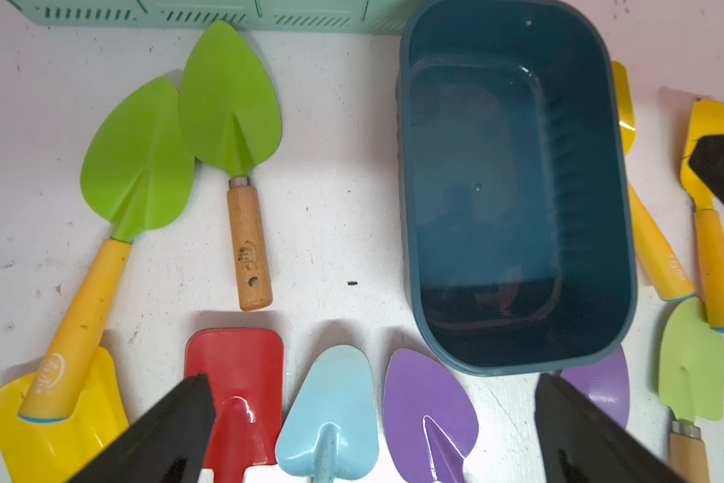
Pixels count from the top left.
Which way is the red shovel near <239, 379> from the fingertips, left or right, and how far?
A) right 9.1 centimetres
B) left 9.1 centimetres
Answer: B)
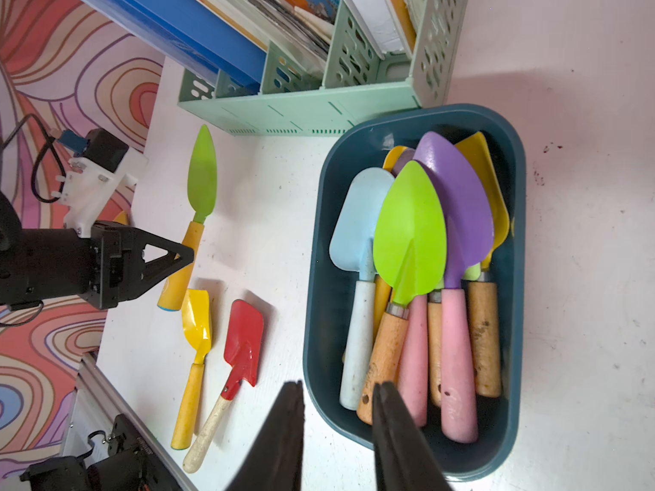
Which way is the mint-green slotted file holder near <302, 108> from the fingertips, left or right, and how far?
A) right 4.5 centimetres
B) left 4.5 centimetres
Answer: B)
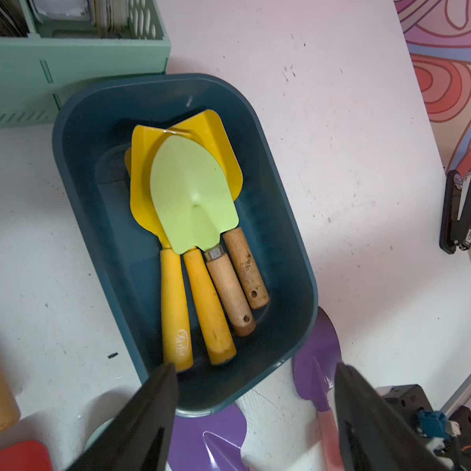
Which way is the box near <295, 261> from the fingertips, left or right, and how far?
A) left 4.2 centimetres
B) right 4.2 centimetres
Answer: B)
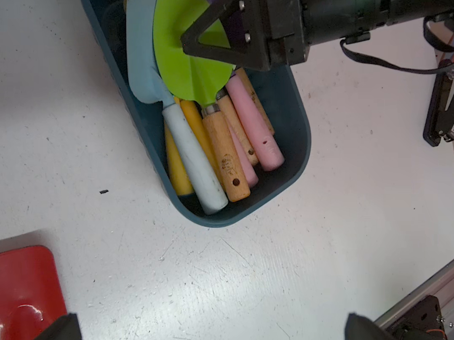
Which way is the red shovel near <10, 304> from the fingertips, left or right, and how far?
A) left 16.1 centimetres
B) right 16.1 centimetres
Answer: A)
